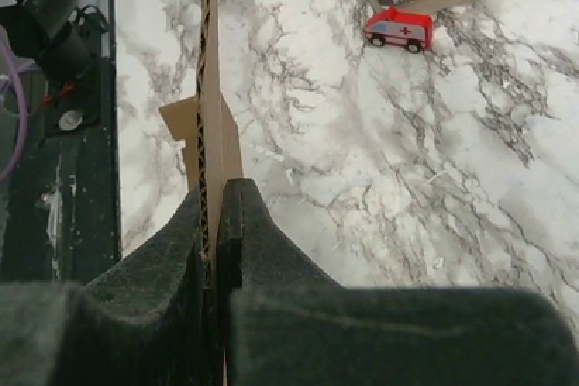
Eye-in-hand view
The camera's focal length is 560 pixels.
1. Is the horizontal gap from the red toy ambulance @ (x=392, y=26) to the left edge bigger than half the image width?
yes
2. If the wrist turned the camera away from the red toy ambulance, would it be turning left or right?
left
